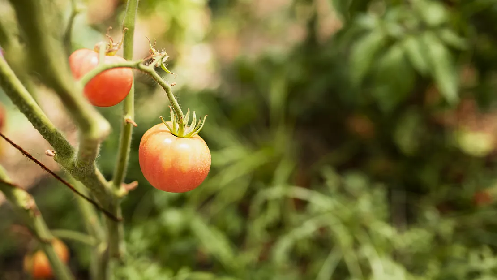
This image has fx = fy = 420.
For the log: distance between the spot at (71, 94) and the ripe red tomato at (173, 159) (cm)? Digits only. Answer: 7.3
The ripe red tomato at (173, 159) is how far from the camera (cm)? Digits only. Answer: 25.8
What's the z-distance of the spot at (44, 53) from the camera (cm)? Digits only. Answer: 19.8
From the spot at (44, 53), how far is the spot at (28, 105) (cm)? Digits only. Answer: 5.6
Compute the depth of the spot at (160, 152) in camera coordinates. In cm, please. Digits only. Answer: 26.0
